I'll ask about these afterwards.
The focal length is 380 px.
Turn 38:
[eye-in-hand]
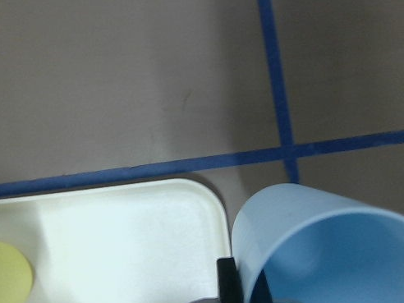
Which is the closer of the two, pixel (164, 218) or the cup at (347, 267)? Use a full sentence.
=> Checking pixel (164, 218) against the cup at (347, 267), the one with less depth is the cup at (347, 267).
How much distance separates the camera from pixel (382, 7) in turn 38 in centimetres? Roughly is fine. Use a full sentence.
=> The picture puts pixel (382, 7) in turn 38 at a depth of 27 cm.
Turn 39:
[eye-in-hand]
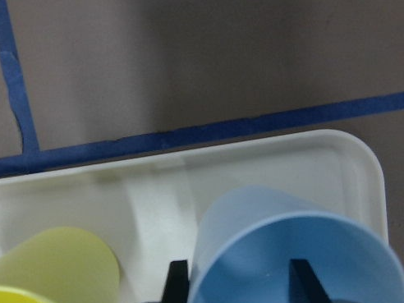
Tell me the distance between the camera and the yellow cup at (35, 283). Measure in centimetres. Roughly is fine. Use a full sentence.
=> From where the picture was taken, the yellow cup at (35, 283) is about 14 cm away.
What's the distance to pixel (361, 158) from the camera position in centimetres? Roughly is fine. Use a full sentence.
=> Seen from the camera, pixel (361, 158) lies at a depth of 21 cm.
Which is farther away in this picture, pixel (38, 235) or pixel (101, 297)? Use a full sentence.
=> Comparing how far pixel (38, 235) and pixel (101, 297) are from the camera, the farther is pixel (38, 235).
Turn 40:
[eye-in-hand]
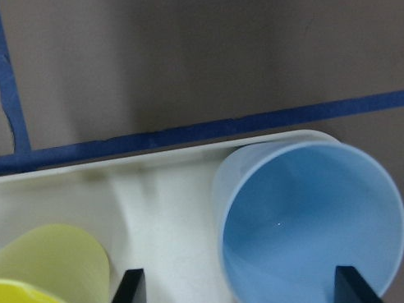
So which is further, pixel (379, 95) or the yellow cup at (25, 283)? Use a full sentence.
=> Measured from the camera, the farther of pixel (379, 95) and the yellow cup at (25, 283) is pixel (379, 95).
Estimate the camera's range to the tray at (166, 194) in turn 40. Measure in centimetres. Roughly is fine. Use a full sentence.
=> The tray at (166, 194) in turn 40 sits 22 cm from the camera.
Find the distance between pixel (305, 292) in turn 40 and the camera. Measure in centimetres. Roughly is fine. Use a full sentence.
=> Looking through the camera, pixel (305, 292) in turn 40 is about 18 cm away.
